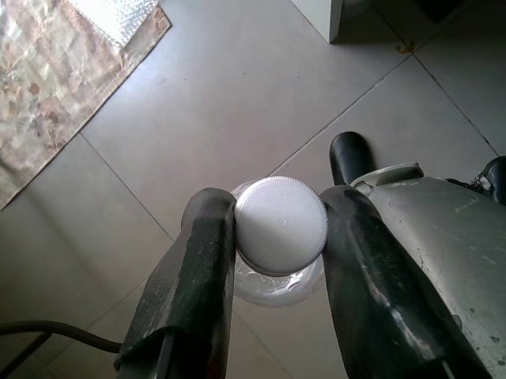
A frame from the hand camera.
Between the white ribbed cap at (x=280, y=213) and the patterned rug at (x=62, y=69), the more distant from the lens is the patterned rug.
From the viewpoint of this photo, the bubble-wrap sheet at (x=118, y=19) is 60.5 centimetres away.
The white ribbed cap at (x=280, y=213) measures 2.4 centimetres across.
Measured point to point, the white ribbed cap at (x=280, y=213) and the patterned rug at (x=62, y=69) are 74.5 centimetres apart.
